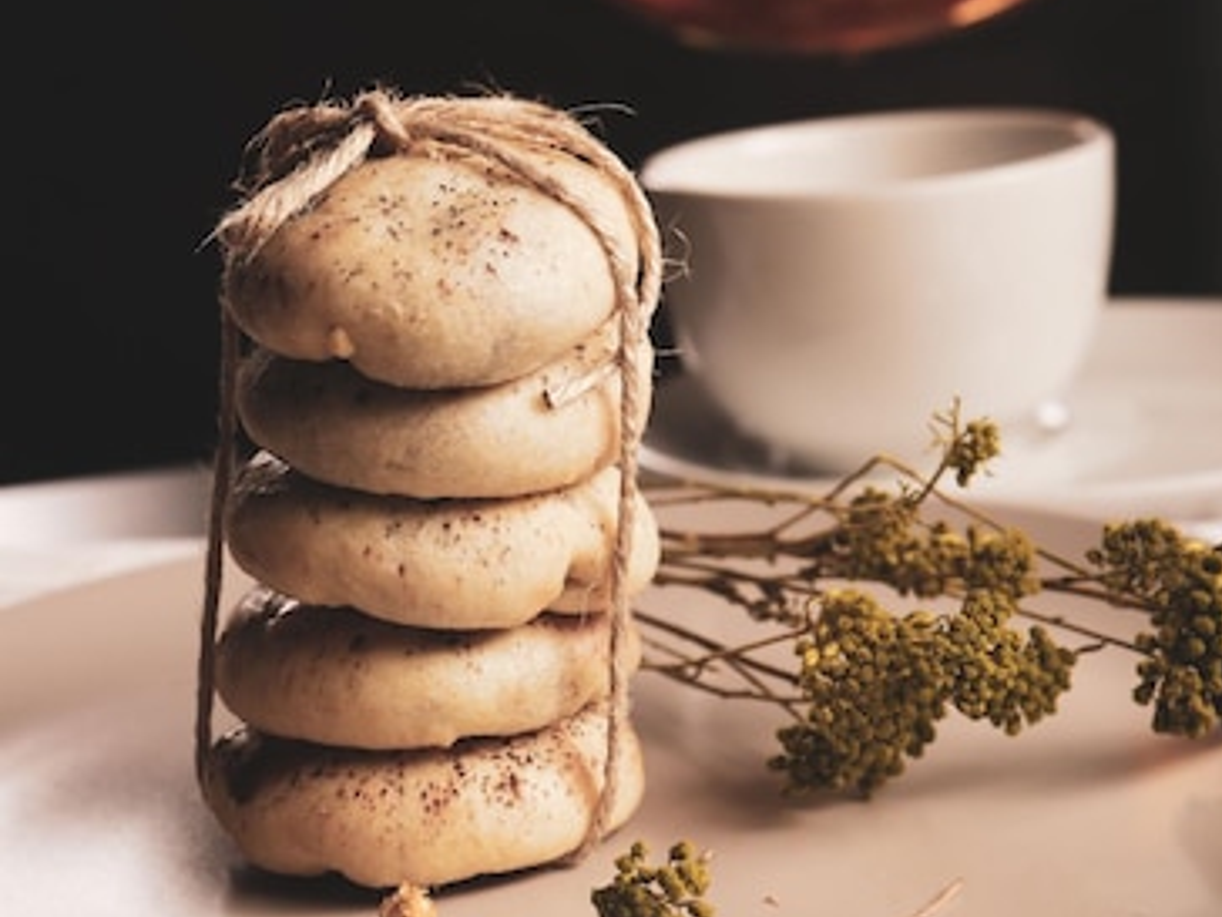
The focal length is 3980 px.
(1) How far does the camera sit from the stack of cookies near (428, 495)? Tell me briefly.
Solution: Roughly 576 mm from the viewpoint.
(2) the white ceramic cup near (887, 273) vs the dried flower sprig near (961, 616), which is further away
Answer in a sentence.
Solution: I think the white ceramic cup.
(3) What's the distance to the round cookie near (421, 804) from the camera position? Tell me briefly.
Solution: Approximately 578 mm.
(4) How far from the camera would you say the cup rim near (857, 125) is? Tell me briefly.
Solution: About 877 mm.
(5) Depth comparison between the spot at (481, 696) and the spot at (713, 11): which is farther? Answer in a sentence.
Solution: That's the spot at (713, 11).
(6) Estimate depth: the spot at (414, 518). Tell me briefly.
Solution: Maybe 580 mm.
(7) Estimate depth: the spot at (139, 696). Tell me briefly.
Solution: About 660 mm.
